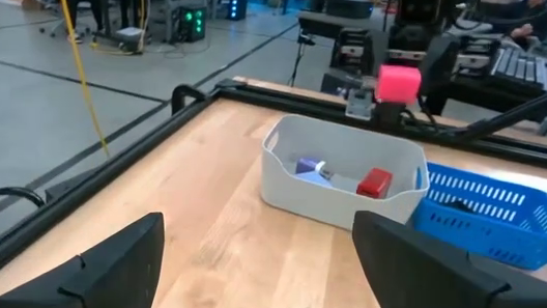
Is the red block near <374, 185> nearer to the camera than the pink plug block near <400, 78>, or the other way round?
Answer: pink plug block
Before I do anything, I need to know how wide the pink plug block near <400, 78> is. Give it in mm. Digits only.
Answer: 43
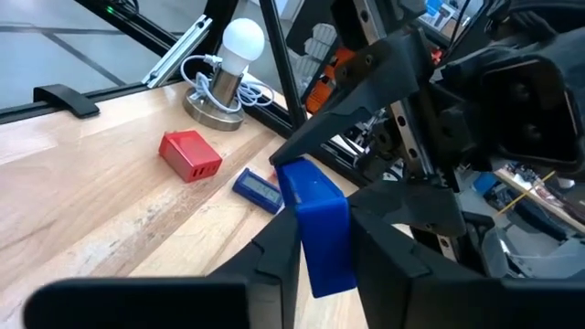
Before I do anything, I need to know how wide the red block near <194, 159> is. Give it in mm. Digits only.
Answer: 64
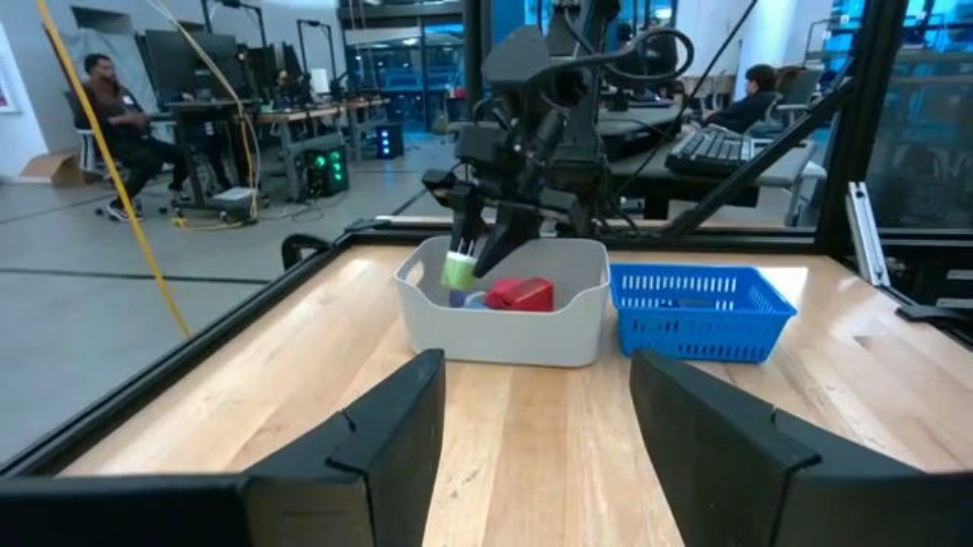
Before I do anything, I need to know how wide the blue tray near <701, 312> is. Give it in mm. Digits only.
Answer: 143
